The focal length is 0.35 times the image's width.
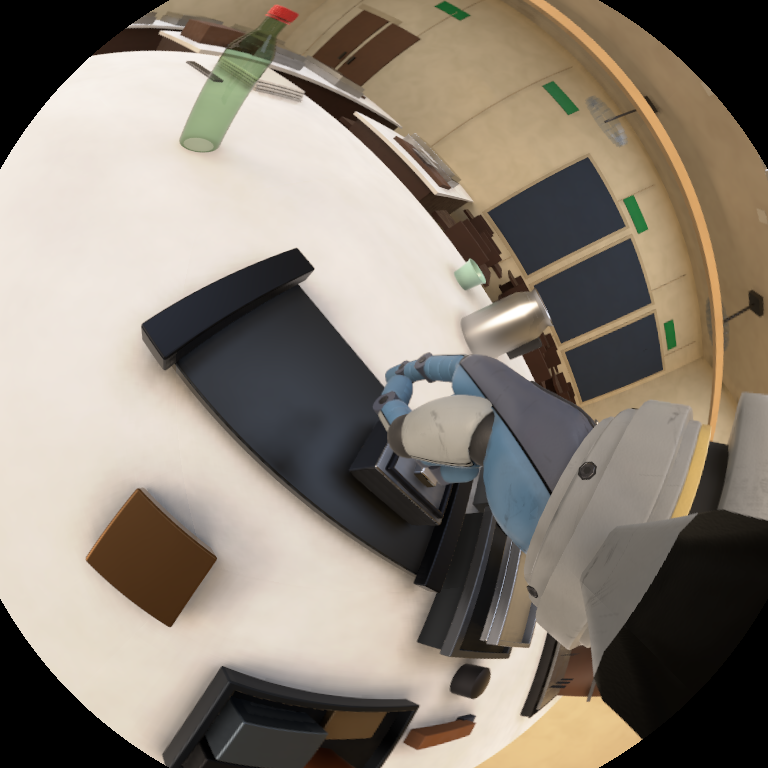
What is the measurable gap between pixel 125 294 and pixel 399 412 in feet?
0.707

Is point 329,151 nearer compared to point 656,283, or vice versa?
point 329,151

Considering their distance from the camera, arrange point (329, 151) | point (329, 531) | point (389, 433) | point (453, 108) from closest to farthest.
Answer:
1. point (389, 433)
2. point (329, 531)
3. point (329, 151)
4. point (453, 108)

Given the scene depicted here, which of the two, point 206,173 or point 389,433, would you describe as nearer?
point 389,433

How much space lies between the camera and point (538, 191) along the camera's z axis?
8.915 ft

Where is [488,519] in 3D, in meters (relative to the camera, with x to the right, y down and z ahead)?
(0.126, 0.163, 0.274)

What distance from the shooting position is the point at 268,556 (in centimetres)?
14.7

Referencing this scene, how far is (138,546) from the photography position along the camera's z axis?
7.6cm

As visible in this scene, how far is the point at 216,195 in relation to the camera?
0.201 m

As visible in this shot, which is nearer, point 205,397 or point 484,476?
point 484,476

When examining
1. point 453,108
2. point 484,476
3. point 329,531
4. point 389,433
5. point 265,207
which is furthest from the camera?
point 453,108

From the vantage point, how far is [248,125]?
0.269m

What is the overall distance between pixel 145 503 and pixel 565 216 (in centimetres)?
467.6

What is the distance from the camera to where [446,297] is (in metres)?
0.519

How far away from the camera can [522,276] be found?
145.08 inches

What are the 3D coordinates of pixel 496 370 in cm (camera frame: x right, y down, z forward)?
(4.2, -0.5, 9.3)

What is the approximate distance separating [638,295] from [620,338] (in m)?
0.877

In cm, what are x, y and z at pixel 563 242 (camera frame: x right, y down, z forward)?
(276.2, -217.8, 301.7)

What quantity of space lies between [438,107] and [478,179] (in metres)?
1.410

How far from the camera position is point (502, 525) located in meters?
0.061

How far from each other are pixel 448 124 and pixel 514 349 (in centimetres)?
443.0

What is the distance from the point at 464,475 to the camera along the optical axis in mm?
111

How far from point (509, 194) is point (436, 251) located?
12.745ft
